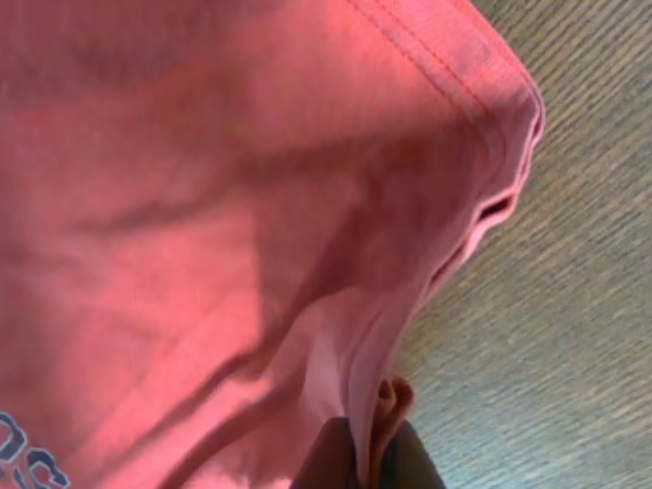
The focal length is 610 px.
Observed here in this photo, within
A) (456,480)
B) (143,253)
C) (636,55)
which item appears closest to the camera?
(636,55)

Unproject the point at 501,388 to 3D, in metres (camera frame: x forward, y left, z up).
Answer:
(0.202, -0.059, -0.048)

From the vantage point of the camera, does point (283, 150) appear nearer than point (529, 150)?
No

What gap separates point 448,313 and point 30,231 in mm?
194

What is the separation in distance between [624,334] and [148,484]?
247 millimetres

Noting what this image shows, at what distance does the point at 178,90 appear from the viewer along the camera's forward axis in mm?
214

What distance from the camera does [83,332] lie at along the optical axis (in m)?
0.293

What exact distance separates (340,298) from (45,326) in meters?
0.168

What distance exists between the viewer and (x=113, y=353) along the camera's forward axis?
28.9 cm

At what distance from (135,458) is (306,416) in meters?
0.119

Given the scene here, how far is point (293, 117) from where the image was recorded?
0.197 metres

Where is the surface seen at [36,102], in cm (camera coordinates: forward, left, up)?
(24.8, 11.5, 5.7)

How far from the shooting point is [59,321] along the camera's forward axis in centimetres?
29.8

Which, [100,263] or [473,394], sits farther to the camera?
[100,263]

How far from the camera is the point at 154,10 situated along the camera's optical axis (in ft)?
0.674

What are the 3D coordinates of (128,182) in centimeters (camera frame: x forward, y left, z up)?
(24.3, 7.7, 2.4)

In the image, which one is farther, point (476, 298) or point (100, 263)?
point (100, 263)

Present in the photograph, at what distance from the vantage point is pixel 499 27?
158mm

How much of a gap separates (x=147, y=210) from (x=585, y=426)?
0.584 ft

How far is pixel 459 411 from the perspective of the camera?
0.213 metres

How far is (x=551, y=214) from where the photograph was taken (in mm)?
171

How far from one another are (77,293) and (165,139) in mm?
100

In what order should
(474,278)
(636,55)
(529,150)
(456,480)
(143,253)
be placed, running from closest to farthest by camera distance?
(636,55)
(529,150)
(474,278)
(456,480)
(143,253)
